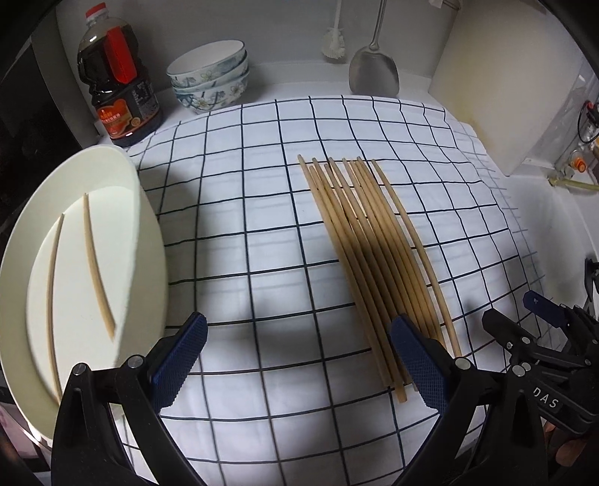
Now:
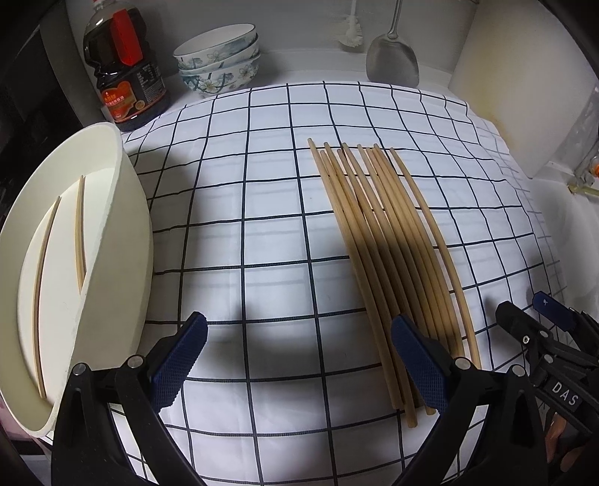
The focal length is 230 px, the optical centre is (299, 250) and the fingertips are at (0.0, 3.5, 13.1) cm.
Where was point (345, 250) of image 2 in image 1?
[335, 255]
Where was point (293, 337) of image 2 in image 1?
[296, 330]
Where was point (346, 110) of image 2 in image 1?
[331, 124]
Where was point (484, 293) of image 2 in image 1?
[460, 286]
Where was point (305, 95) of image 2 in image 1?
[293, 111]
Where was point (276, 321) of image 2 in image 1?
[280, 318]
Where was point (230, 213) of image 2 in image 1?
[234, 227]
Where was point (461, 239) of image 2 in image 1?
[437, 239]
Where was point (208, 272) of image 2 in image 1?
[219, 280]
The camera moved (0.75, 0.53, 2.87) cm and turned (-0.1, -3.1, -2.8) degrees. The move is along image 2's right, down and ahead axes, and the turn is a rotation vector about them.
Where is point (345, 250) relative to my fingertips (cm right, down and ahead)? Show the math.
Same point in image 1: (335, 255)
Lens distortion: small
With the camera's turn undone = (335, 255) rotated by (0.1, 3.1, 2.8) degrees = (348, 257)
Disparity in y = 257 - 250 = 7 px, too small to triangulate
Estimated depth ≈ 16.4 cm
Right of the camera = (x - centre x) · depth / focal length = (345 - 299) · 16.4 / 230 = 3.3 cm
Down from the camera = (y - centre y) · depth / focal length = (250 - 250) · 16.4 / 230 = 0.0 cm
Offset = (right, down, depth) - fingertips = (3.3, 0.0, 16.4) - (0.0, 3.5, 13.1) = (3.3, -3.5, 3.3) cm
Between the fingers? no
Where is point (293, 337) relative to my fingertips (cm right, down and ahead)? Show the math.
Same point in image 1: (296, 330)
Lens distortion: small
With the camera's turn undone = (296, 330) rotated by (0.1, 3.1, 2.8) degrees = (305, 330)
Disparity in x = 305 - 293 = 12 px
Pixels from centre = 305 - 299 = 6 px
Depth = (focal length · move right - pixels from centre · move ahead) / disparity = (230 · 0.75 - 6 · 2.87) / 12 = (172.5 - 17.22) / 12 = 155.28 / 12 = 12.9 cm
Right of the camera ≈ -0.3 cm
Down from the camera ≈ 5.2 cm
Offset = (right, down, depth) - fingertips = (-0.3, 5.2, 12.9) - (0.0, 3.5, 13.1) = (-0.3, 1.7, -0.2) cm
Between the fingers? maybe
